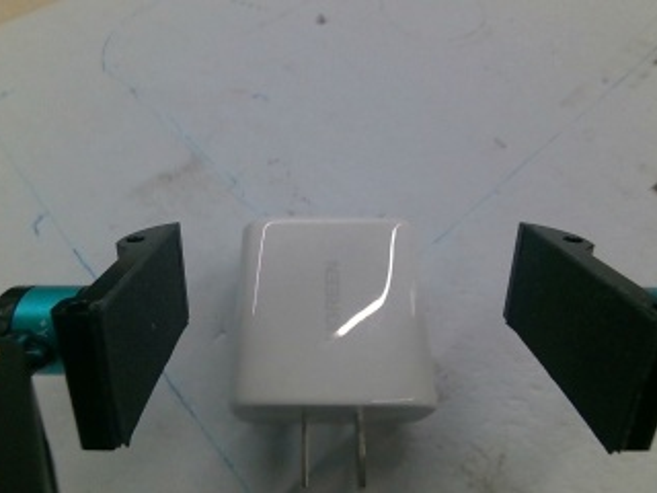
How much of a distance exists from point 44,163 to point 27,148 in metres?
0.011

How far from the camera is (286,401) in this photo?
99mm

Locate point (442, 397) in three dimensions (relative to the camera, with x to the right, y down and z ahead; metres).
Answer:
(0.031, 0.042, 0.125)

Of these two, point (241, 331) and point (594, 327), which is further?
point (241, 331)

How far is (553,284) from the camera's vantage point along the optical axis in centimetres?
9.1

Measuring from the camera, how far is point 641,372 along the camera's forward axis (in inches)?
2.75

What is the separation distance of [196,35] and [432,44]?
10.7 centimetres

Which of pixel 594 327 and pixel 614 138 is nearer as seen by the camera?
pixel 594 327

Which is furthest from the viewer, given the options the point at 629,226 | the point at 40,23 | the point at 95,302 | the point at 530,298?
the point at 40,23

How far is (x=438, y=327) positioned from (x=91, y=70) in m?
0.174

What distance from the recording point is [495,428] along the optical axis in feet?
0.399

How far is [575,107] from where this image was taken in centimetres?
18.6

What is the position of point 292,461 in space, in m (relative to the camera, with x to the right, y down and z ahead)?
(-0.009, 0.055, 0.114)

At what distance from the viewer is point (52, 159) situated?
0.523 ft

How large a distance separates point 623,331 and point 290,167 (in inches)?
4.59

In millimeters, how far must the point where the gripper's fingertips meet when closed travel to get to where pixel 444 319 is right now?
41

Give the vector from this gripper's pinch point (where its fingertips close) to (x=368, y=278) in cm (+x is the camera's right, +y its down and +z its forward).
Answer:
(0.6, 0.1, 0.0)

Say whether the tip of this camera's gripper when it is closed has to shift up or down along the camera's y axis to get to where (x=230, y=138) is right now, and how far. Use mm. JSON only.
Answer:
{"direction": "up", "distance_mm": 49}

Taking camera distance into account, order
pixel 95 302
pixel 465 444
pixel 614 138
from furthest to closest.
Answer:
pixel 614 138
pixel 465 444
pixel 95 302

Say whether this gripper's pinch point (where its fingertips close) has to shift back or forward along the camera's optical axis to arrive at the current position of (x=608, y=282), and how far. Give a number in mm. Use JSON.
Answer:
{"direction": "back", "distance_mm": 37}

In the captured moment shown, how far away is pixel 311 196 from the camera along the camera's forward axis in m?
0.157

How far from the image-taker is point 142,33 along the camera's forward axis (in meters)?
0.198

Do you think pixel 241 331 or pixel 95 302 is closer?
pixel 95 302

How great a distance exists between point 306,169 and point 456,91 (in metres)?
0.075

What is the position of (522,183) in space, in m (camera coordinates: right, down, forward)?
(0.070, -0.023, 0.164)

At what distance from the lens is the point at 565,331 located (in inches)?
3.43

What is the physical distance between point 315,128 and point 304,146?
0.010 m
